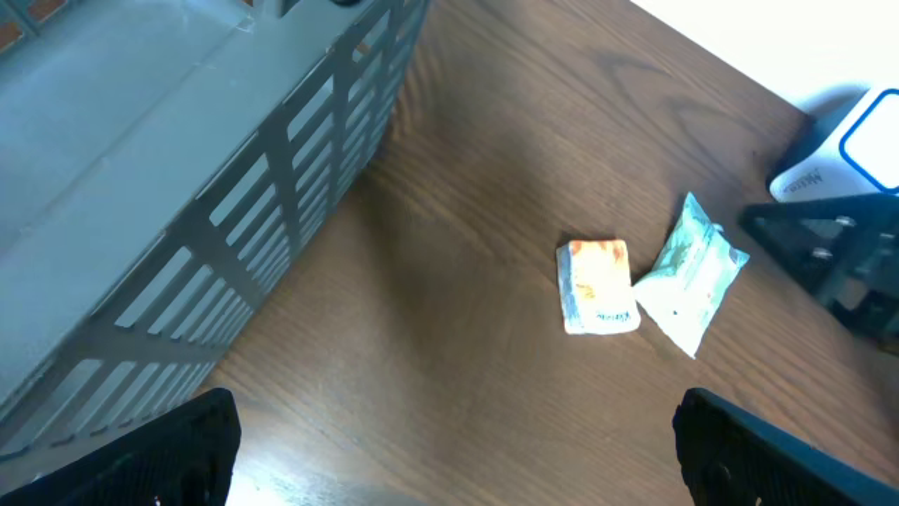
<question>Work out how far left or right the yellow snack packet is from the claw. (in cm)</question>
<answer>11.7 cm to the right</answer>
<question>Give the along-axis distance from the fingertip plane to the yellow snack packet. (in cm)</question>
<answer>around 23.4 cm</answer>
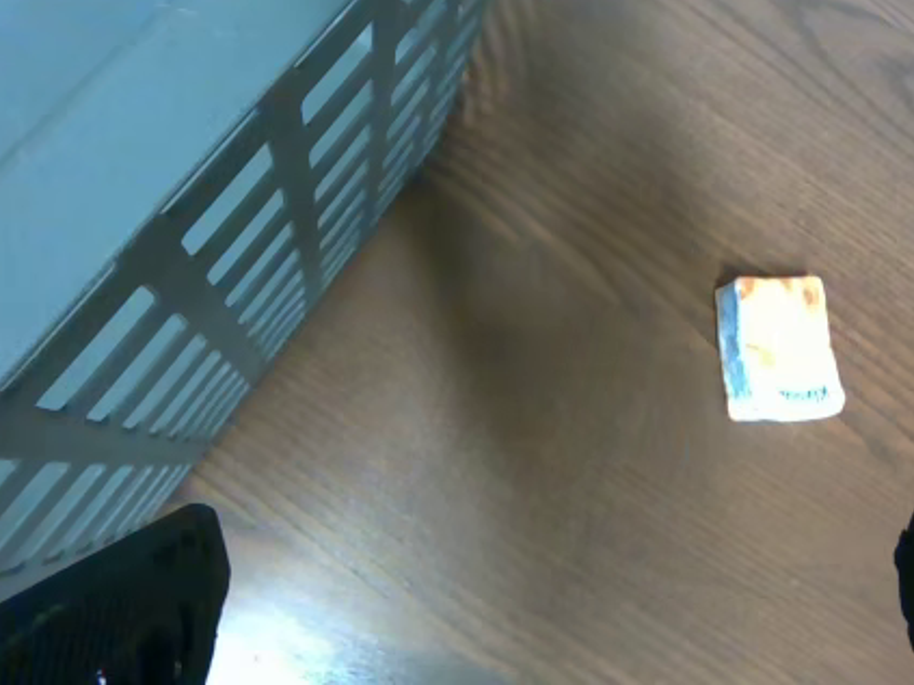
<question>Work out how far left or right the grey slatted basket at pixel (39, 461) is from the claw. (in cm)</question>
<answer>10.4 cm to the left</answer>
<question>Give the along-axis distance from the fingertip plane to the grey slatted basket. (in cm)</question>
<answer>around 4.1 cm</answer>
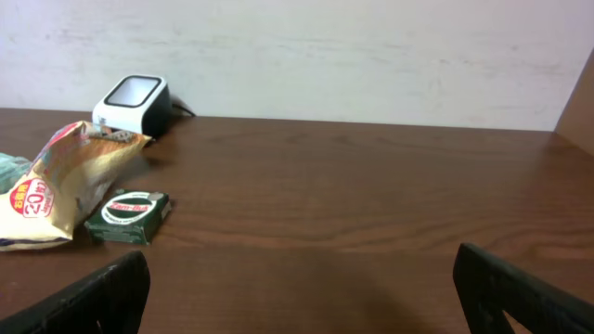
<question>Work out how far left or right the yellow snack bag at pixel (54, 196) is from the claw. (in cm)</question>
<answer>22.8 cm to the left</answer>
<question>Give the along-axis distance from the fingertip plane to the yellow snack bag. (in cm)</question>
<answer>around 17.1 cm</answer>
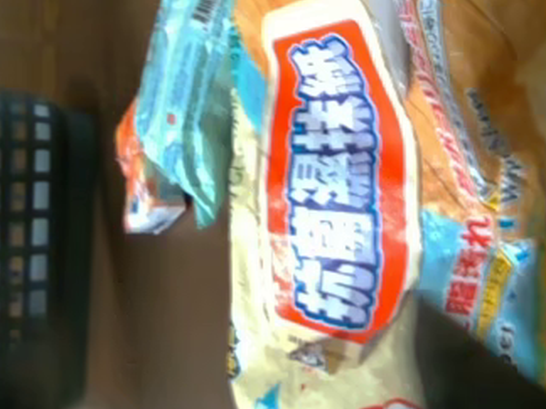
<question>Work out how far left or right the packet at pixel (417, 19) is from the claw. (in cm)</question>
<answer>3.8 cm to the right</answer>
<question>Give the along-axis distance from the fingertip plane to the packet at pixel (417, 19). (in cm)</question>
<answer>around 3.2 cm</answer>
